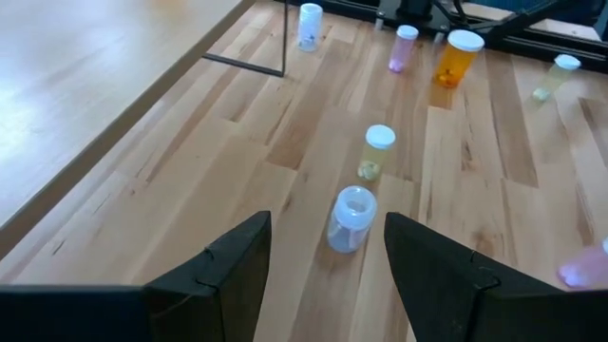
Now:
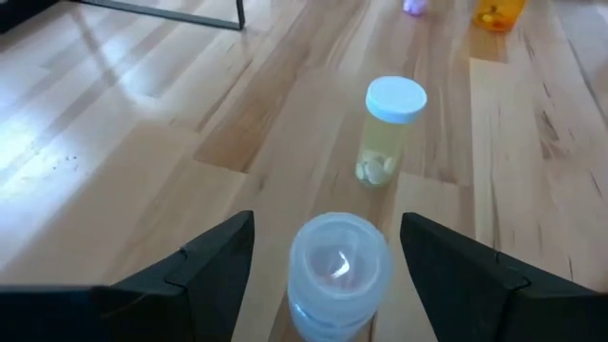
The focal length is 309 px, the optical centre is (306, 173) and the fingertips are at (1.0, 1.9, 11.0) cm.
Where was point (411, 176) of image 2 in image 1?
[388, 176]
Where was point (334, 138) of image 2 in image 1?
[345, 152]
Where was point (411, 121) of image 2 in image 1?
[389, 148]
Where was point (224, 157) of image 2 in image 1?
[283, 160]
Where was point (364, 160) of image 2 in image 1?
[363, 165]
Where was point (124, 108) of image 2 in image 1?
[219, 128]
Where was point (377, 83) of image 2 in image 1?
[373, 129]
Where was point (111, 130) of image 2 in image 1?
[214, 141]
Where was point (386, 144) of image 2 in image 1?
[375, 158]
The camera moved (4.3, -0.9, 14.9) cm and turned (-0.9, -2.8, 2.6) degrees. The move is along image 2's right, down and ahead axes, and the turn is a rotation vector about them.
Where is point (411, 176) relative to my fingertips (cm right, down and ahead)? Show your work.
Same point in image 1: (388, 176)
Lens distortion: small
Without the rotation = (388, 176) rotated by (0.9, 2.8, -2.6) degrees = (404, 167)
Shift in y = 167 - 176 = -9 px, too small to triangulate
Estimated depth: about 18.8 cm
Right of the camera = (x - centre x) * depth / focal length = (411 - 306) * 18.8 / 309 = 6.4 cm
Down from the camera = (y - centre y) * depth / focal length = (176 - 173) * 18.8 / 309 = 0.2 cm
Offset = (right, down, depth) - fingertips = (6.4, 0.2, 18.8) - (1.0, 1.9, 11.0) = (5.4, -1.7, 7.8) cm
Between the fingers? no
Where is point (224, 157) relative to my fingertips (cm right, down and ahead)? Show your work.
Same point in image 1: (283, 160)
Lens distortion: small
Without the rotation = (283, 160) rotated by (0.9, 2.8, -2.6) degrees = (297, 156)
Shift in x = 297 - 224 = 73 px
Pixels from centre = 297 - 306 = -9 px
Depth = (focal length * move right - pixels from centre * move ahead) / shift = (309 * 4.3 - (-9) * 14.9) / 73 = (1328.7 - (-134.1)) / 73 = 1462.8 / 73 = 20.0 cm
Right of the camera = (x - centre x) * depth / focal length = (224 - 306) * 20.0 / 309 = -5.3 cm
Down from the camera = (y - centre y) * depth / focal length = (157 - 173) * 20.0 / 309 = -1.0 cm
Offset = (right, down, depth) - fingertips = (-5.3, -1.0, 20.0) - (1.0, 1.9, 11.0) = (-6.3, -2.9, 9.0) cm
Between the fingers? no
